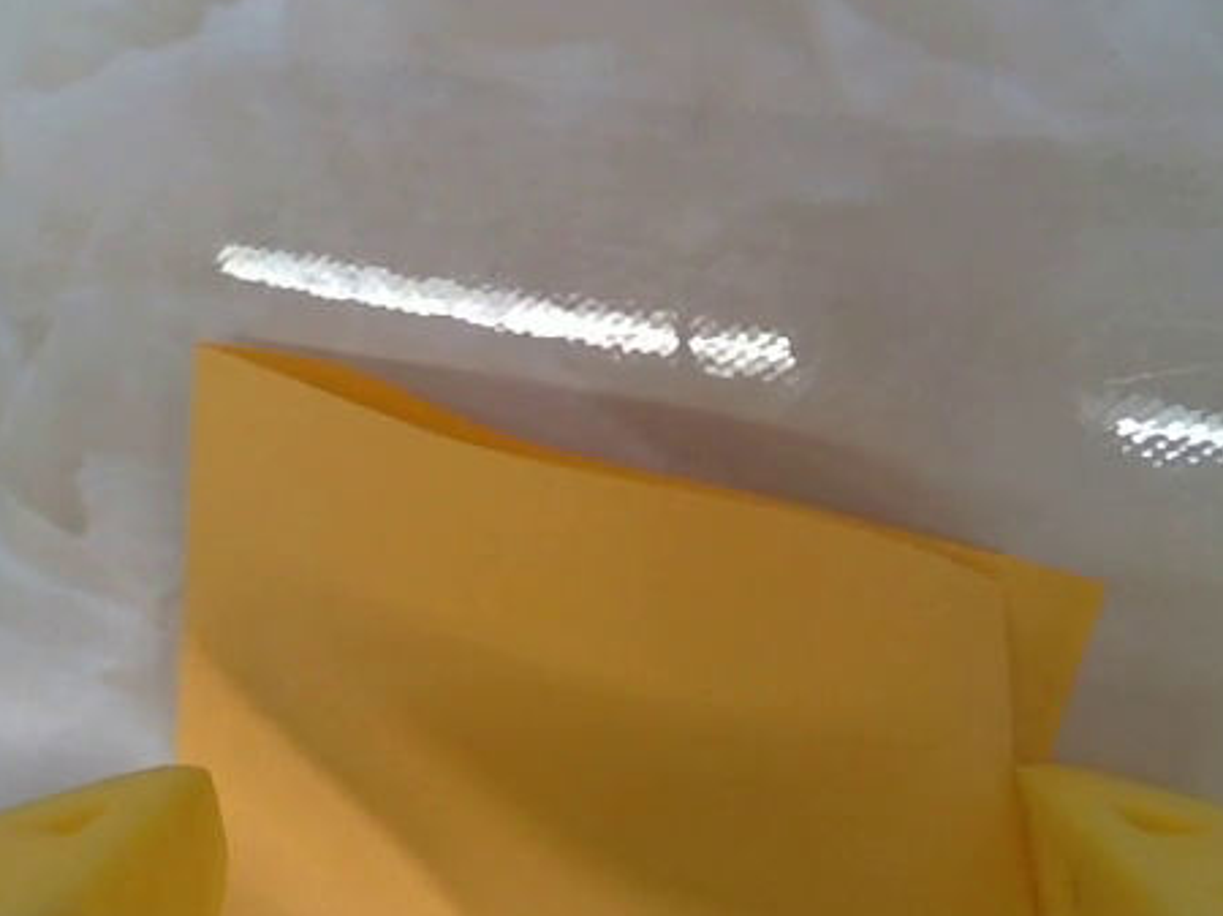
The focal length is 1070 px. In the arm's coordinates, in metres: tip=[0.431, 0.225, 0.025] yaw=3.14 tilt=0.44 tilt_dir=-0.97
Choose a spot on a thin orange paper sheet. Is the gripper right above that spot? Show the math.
Thin orange paper sheet: pixel (599, 756)
Going straight down, the gripper lands at: (635, 774)
Error right in the picture ≈ -0.003 m
Error up in the picture ≈ 0.001 m
Picture right, in the arm's axes = (cos(yaw), sin(yaw)) = (cos(3.14), sin(3.14)) = (-1.000, 0.002)
Picture up, in the arm's axes = (-sin(yaw), cos(yaw)) = (-0.002, -1.000)
Move = error right × picture right + error up × picture up = -0.003 × (-1.000, 0.002) + 0.001 × (-0.002, -1.000) = (0.003, -0.001) m
New position = tip + move = (0.431, 0.225) + (0.003, -0.001) = (0.434, 0.224) m
Length of the move = √(0.003² + (-0.001)²) = 0.003 m
Lined up (within 0.02 m)? 0.003 < 0.02, so yes
